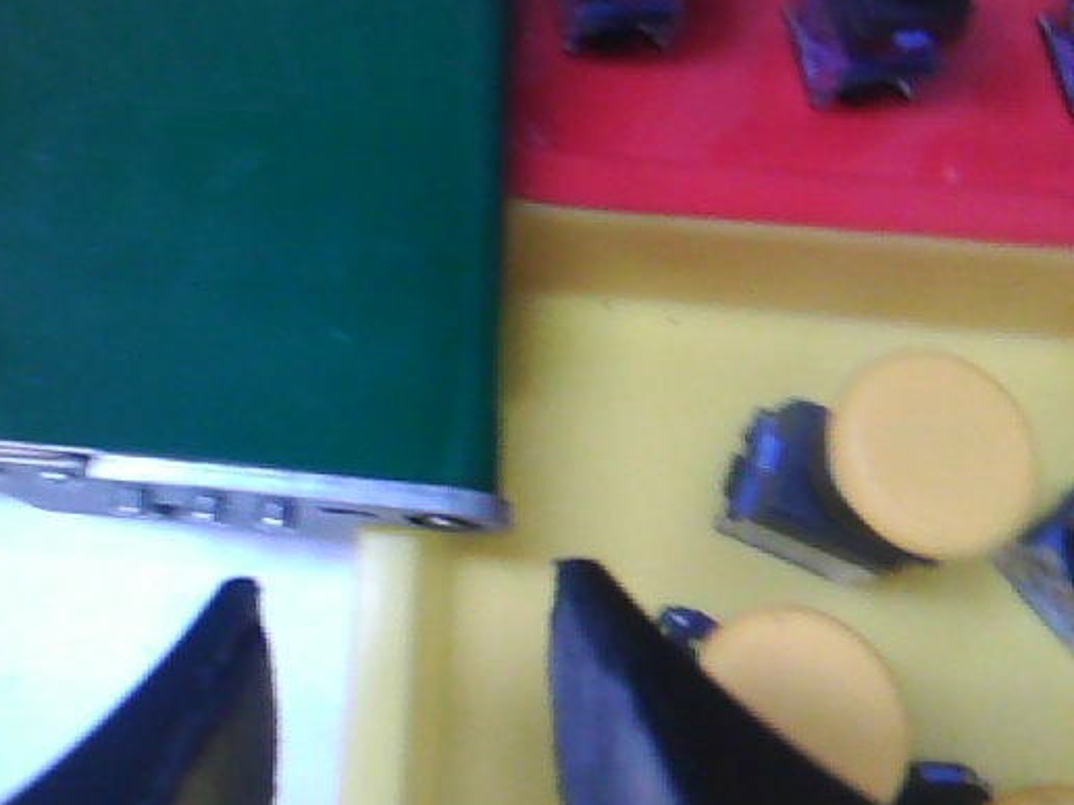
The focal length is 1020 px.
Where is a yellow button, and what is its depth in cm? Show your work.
Position in the image: (933, 460)
Endpoints: (867, 523), (1002, 388)
Apparent size = √((1002 - 867)² + (523 - 388)²) = 191 px
Actual size ≈ 3.8 cm
Depth = focal length × actual size / apparent size = 1020 × 3.8 / 191 = 20.3 cm
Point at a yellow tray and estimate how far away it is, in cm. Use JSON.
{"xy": [654, 329], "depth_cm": 28.1}
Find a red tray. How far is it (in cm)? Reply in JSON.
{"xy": [702, 127], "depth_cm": 29.7}
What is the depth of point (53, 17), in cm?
22.6
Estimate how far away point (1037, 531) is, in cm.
25.4
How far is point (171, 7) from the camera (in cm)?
22.7
